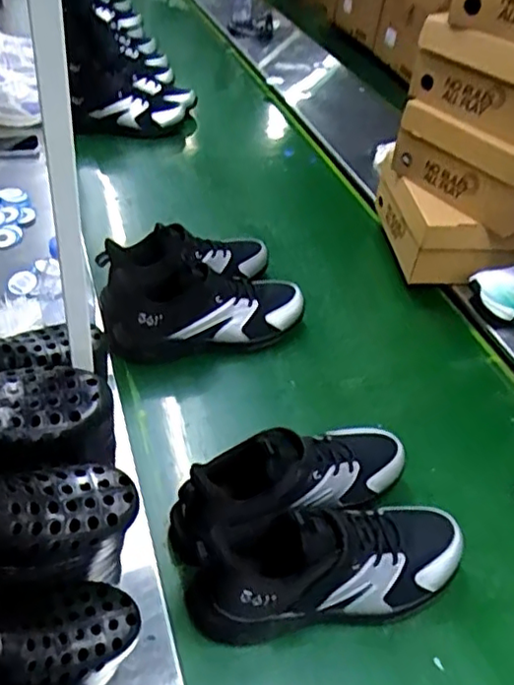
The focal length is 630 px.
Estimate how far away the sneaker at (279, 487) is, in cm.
69.9
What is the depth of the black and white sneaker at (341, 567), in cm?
63.1
